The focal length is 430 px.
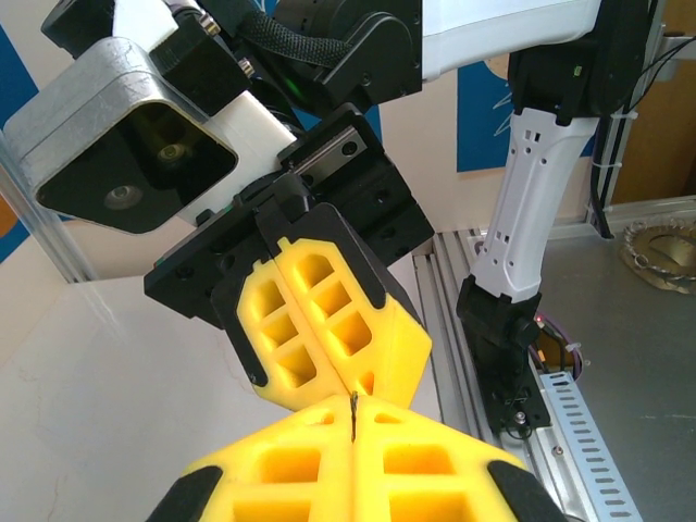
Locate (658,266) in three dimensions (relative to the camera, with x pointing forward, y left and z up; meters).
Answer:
(0.653, -0.478, -0.010)

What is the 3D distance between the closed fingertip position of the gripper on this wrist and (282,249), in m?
0.06

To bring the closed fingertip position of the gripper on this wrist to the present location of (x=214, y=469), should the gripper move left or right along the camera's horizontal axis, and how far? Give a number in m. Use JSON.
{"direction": "left", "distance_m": 0.022}

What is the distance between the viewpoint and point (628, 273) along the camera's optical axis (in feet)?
2.20

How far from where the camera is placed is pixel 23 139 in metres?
0.10

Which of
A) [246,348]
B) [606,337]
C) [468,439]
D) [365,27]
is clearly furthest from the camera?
[606,337]

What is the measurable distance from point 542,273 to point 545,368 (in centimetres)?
19.4

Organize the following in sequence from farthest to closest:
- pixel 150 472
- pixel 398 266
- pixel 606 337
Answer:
1. pixel 398 266
2. pixel 606 337
3. pixel 150 472

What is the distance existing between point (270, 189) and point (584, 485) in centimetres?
48.0

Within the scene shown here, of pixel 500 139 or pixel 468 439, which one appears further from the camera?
pixel 500 139

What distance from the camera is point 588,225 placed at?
0.77m

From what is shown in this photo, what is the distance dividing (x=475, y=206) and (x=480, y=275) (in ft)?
1.12

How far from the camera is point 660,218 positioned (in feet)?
2.49

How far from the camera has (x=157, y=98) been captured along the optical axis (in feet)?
0.32

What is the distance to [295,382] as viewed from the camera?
0.13 m

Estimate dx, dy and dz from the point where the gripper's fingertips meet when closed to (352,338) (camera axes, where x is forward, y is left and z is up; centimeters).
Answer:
(3.5, 0.0, 1.1)

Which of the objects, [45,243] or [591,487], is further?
[45,243]

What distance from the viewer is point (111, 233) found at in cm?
84.1

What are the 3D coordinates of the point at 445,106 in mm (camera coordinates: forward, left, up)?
(674, -153, 244)

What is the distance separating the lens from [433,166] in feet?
2.43

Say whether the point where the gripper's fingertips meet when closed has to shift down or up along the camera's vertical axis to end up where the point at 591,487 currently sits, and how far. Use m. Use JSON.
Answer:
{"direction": "down", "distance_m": 0.202}

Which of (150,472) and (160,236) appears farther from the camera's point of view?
(160,236)

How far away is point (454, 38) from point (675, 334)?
549mm

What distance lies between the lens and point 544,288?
2.204 ft

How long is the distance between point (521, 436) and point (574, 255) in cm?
36.3

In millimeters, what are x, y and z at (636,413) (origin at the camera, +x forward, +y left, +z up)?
(496, -337, -180)

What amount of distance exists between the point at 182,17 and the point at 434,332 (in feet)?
1.92
